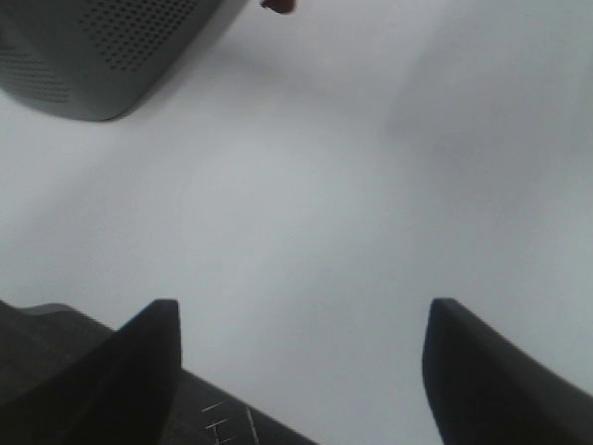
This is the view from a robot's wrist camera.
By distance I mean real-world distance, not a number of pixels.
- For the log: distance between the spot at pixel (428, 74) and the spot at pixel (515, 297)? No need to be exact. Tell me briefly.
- ~24 centimetres
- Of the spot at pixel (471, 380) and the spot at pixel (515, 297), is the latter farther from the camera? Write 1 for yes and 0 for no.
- 1
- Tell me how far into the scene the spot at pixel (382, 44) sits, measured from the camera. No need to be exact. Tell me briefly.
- Approximately 53 centimetres.
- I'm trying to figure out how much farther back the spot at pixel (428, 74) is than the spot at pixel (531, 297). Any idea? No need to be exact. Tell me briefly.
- Around 13 centimetres deeper.
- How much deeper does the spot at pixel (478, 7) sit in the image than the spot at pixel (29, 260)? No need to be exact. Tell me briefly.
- Close to 8 centimetres.
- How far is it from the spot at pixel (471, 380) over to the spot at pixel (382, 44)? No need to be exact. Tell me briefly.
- 49 centimetres
